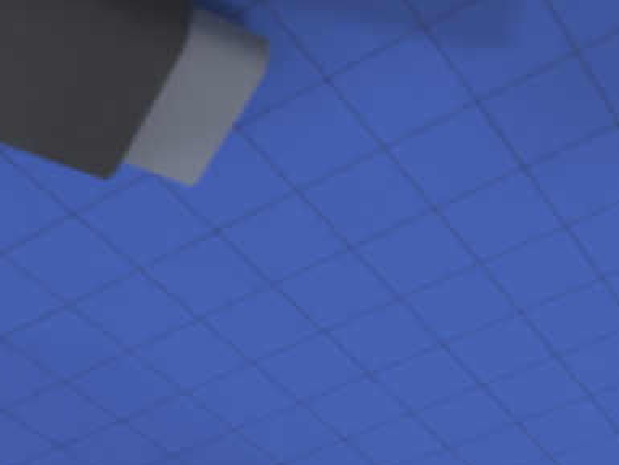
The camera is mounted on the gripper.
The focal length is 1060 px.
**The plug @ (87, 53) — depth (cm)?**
11.8

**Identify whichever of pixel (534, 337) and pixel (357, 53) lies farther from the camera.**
pixel (534, 337)

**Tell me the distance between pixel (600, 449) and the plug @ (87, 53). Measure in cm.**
13.1

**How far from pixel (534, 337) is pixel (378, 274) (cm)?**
3.2

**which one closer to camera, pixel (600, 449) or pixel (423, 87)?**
pixel (423, 87)

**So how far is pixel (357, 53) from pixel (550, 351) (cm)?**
7.1

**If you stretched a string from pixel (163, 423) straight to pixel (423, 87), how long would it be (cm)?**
8.6

